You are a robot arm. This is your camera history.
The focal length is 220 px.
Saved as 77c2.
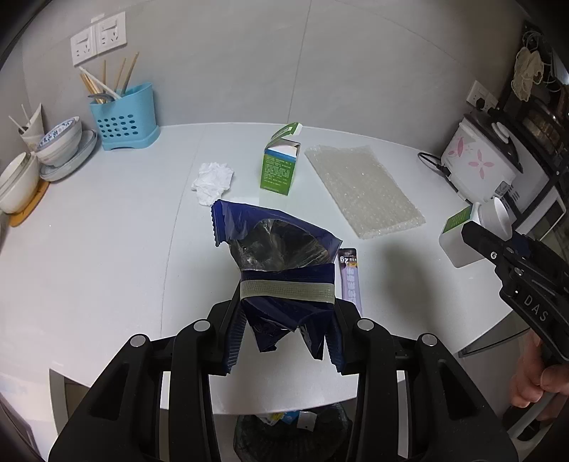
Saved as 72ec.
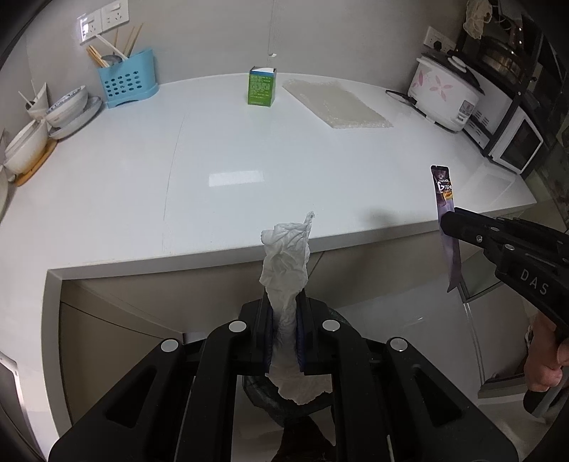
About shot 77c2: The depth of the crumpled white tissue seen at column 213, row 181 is 31.1 cm.
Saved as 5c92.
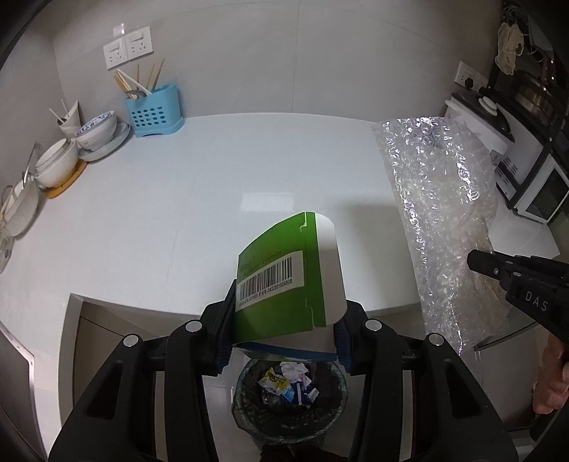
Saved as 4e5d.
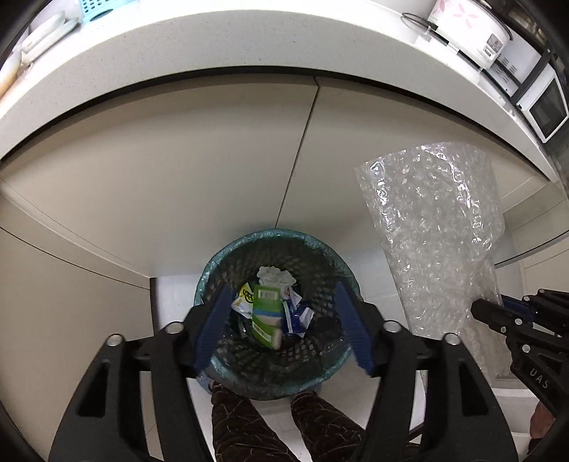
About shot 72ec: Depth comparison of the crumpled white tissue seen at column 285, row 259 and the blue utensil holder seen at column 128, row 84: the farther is the blue utensil holder.
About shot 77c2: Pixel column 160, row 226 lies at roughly 28.2 cm from the camera.
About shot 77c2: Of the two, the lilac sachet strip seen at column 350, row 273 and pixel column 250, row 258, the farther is the lilac sachet strip seen at column 350, row 273.
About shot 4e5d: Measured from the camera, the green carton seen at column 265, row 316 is 49.6 cm away.
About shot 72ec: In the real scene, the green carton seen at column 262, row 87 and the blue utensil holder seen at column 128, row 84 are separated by 36.4 cm, point to point.
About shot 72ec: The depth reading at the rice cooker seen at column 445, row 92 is 39.6 cm.
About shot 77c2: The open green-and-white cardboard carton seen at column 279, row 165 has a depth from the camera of 30.1 cm.
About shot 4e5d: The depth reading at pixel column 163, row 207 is 26.6 cm.
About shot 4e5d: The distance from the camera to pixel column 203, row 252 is 48.2 cm.
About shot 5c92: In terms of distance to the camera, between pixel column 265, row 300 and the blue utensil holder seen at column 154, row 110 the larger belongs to the blue utensil holder seen at column 154, row 110.
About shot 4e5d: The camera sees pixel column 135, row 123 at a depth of 13.0 cm.
